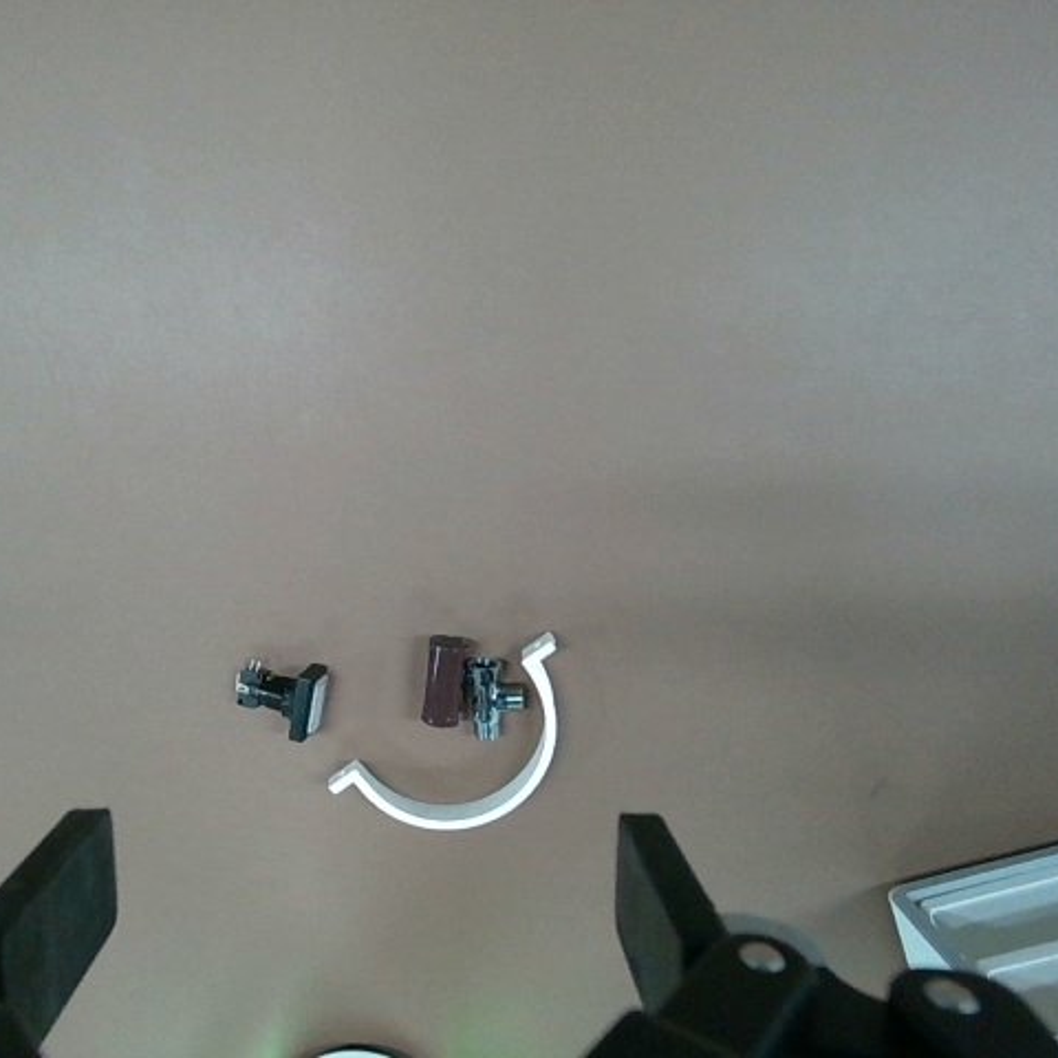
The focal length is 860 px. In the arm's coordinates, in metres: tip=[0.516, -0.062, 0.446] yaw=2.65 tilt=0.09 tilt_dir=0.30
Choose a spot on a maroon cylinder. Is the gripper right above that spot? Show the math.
Maroon cylinder: pixel (448, 651)
Going straight down, the gripper lands at: (443, 531)
Gap right in the image ≈ 0.002 m
Gap up in the image ≈ -0.083 m
Image right, in the arm's axes = (cos(yaw), sin(yaw)) = (cos(2.65), sin(2.65)) = (-0.882, 0.472)
Image up, in the arm's axes = (-sin(yaw), cos(yaw)) = (-0.472, -0.882)
Move = gap right * image right + gap up * image up = 0.002 * (-0.882, 0.472) + (-0.083) * (-0.472, -0.882) = (0.037, 0.074) m
Target = tip + move = (0.516, -0.062) + (0.037, 0.074) = (0.553, 0.012) m
Distance to move = sqrt(0.037^2 + 0.074^2) = 0.083 m
Lined up (within 0.02 m)? 0.083 >= 0.02, so no
